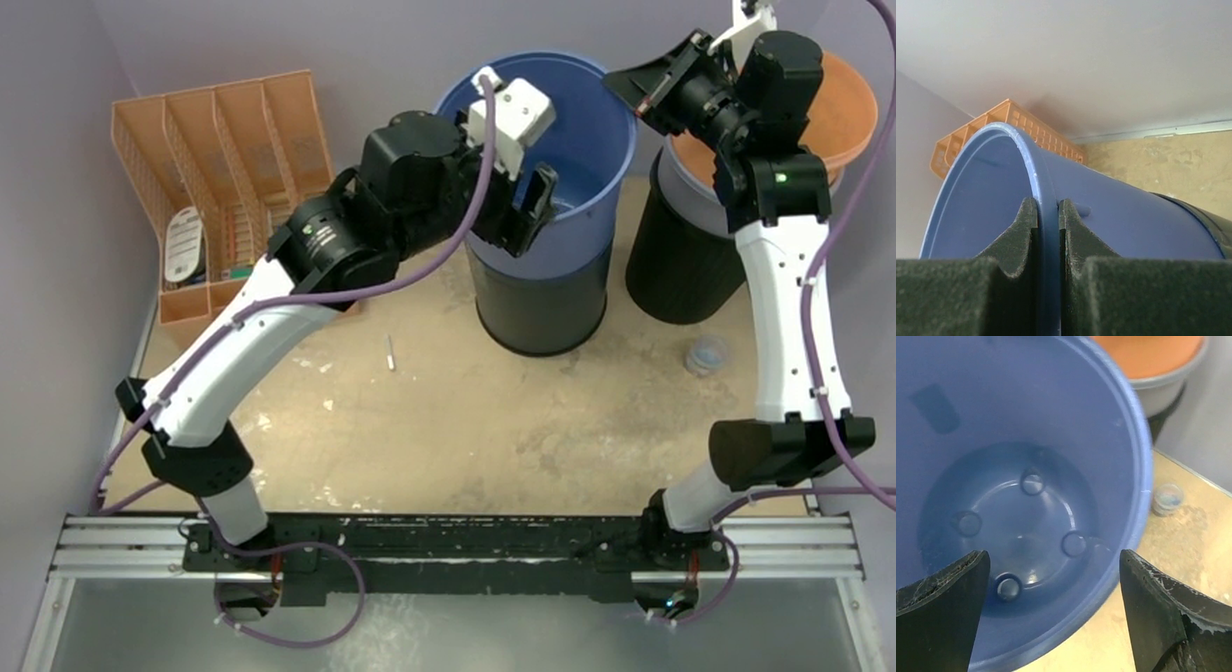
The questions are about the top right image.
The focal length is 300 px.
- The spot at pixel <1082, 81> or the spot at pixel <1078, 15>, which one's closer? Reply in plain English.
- Closer: the spot at pixel <1078, 15>
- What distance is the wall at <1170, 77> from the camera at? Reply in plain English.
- Looks like 544 millimetres.
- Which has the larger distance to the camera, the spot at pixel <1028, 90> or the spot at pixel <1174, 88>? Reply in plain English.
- The spot at pixel <1028, 90> is further away.
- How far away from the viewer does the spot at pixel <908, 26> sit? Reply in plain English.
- Close to 609 millimetres.
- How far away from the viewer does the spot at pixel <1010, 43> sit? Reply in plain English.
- The camera is 576 millimetres from the spot at pixel <1010, 43>.
